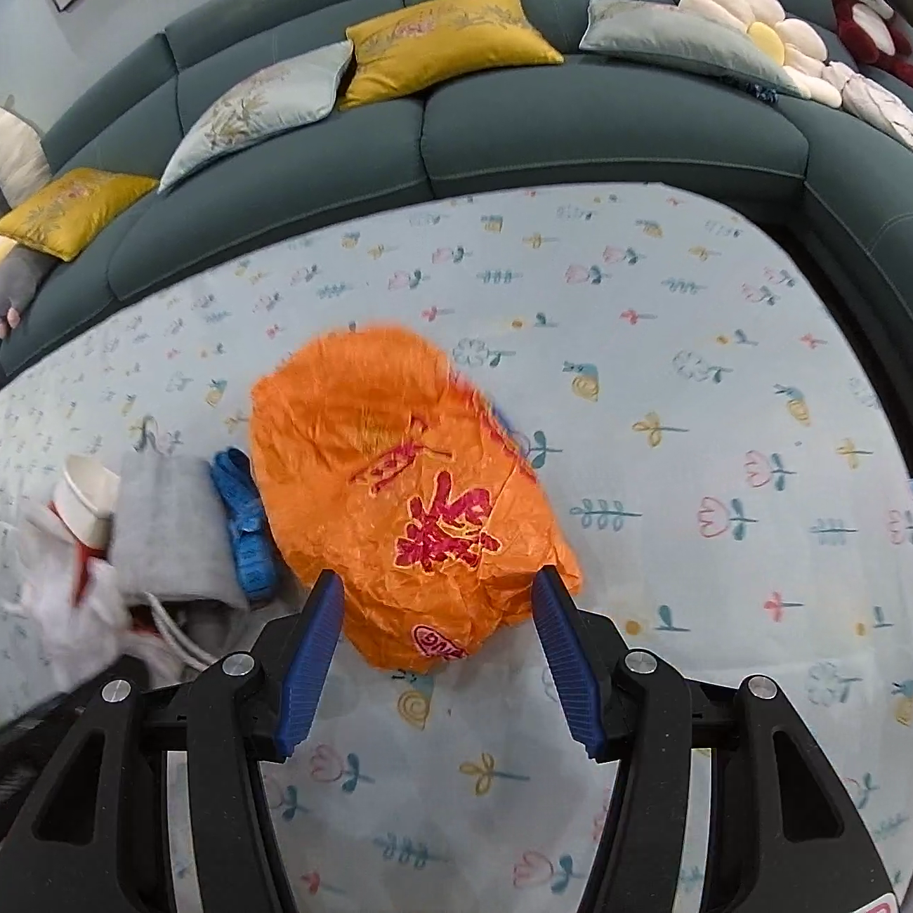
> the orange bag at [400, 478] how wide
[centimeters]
9
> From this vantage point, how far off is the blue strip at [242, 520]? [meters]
0.16
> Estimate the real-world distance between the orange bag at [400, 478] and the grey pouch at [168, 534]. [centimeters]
9
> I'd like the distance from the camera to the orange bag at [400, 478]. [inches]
5
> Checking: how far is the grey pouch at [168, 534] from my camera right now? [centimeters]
14
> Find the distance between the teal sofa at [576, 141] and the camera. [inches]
19
